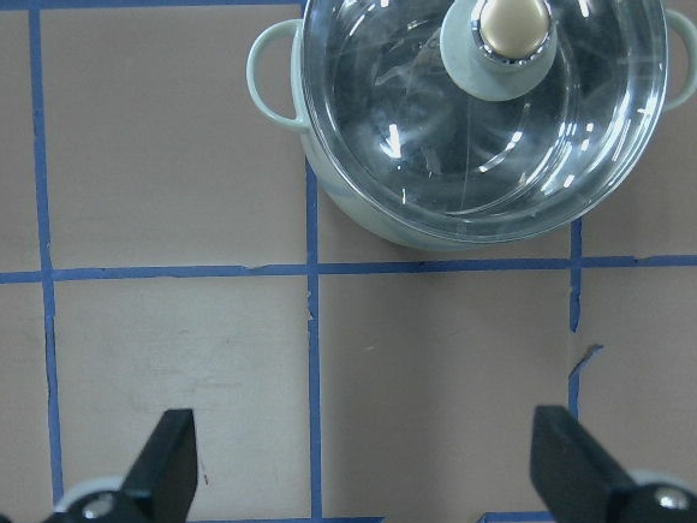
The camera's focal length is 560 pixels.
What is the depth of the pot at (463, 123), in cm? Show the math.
Actual span ~ 24.4 cm
Opposite edges: (279, 125), (655, 125)
Span in pixels = 655 - 279 = 376 px
Depth = focal length * actual span / span in pixels = 560 * 24.4 / 376 = 36.3 cm
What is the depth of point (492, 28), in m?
0.302
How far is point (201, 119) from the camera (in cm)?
49.0
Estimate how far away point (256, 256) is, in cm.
50.0
